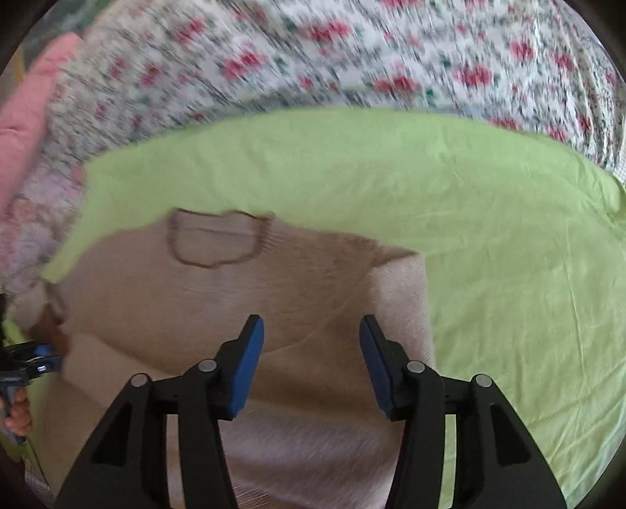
> How far is point <491, 203> from me, looking through this camera? Answer in centimeters. Tell me briefly.
The depth of point <491, 203> is 19.8 cm.
> Is point <449, 298> further away from the camera than point <299, 198>?
no
> Need depth of point <175, 198> from the camera. Answer in centimeters. Tell me briefly.
Relative to the camera, point <175, 198> sits at a depth of 28.8 cm.
> Depth estimate for point <231, 264>, please. Answer in centimeters. Tell me briefly.
The distance from the camera to point <231, 264> is 21.5 cm.
> Less than 10 cm from the camera: is that where point <318, 114> is?
no
